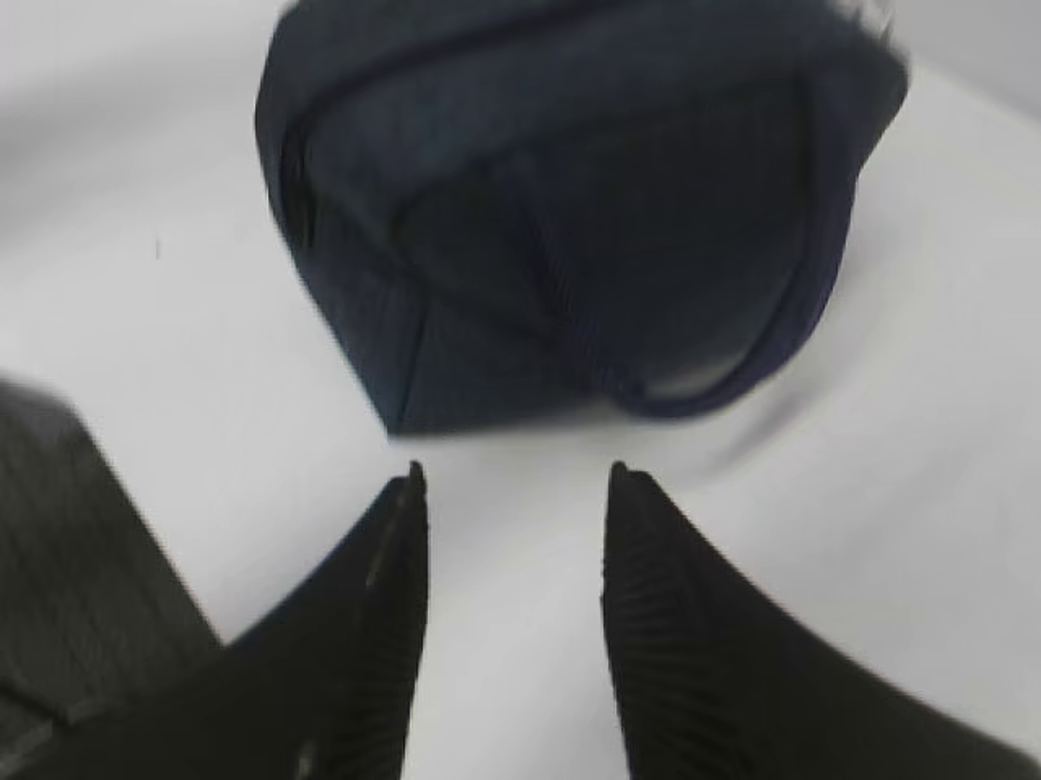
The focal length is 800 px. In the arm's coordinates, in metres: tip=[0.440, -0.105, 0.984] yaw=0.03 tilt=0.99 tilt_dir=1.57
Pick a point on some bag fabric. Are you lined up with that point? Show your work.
Bag fabric: at (547, 203)
Spot straight below the gripper: (480, 734)
Gap right in the picture ≈ 0.014 m
Gap up in the picture ≈ 0.122 m
Picture right, in the arm's axes = (cos(yaw), sin(yaw)) = (cos(0.03), sin(0.03)) = (1.000, 0.030)
Picture up, in the arm's axes = (-sin(yaw), cos(yaw)) = (-0.030, 1.000)
Move = gap right × picture right + gap up × picture up = 0.014 × (1.000, 0.030) + 0.122 × (-0.030, 1.000) = (0.010, 0.122) m
New position = tip + move = (0.440, -0.105) + (0.010, 0.122) = (0.450, 0.017) m
Distance to move = √(0.010² + 0.122²) = 0.122 m
Lined up (within 0.02 m)? 0.122 ≥ 0.02, so no
